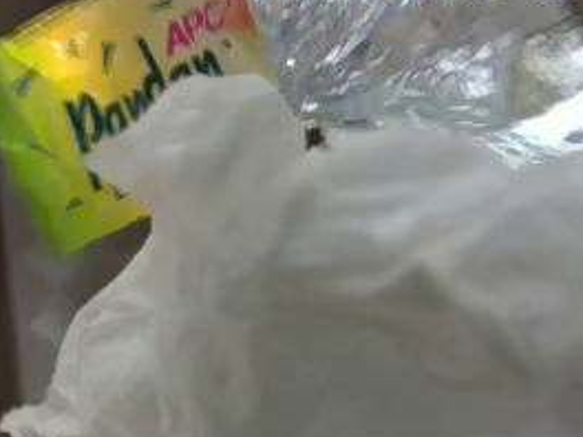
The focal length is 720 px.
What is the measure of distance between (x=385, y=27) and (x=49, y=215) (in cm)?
8.8

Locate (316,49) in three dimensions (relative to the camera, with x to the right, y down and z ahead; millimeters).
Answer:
(6, -40, 168)

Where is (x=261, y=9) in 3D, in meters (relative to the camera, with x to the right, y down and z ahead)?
(-0.007, -0.049, 0.168)

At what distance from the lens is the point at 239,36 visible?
0.553ft

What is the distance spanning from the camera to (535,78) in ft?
0.530

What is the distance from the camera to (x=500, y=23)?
16.3cm

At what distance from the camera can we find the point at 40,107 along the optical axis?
0.539 ft

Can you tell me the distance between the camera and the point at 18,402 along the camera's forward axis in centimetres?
17.4

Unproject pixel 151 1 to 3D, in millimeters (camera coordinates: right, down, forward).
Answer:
(-33, -51, 165)

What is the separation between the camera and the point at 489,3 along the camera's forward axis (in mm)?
163

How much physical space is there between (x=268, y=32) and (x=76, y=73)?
0.153ft

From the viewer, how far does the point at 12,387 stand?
0.174 metres

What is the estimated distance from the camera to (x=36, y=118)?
164mm

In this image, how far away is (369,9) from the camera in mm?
166

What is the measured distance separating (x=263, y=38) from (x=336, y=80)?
2.0cm

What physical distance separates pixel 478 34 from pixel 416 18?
1.4 centimetres
